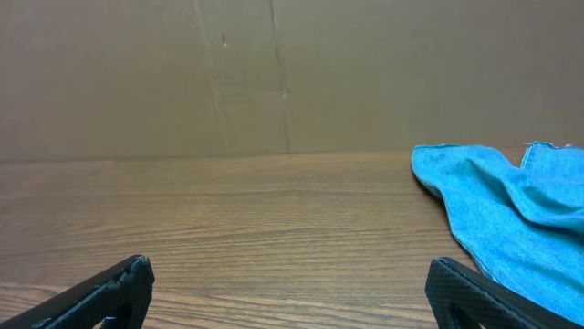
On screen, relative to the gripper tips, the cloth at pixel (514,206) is higher.
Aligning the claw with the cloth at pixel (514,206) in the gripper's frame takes 27.6 centimetres right and 12.7 centimetres down.
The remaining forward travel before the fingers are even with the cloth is 23.8 centimetres.
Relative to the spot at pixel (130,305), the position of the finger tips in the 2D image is higher.
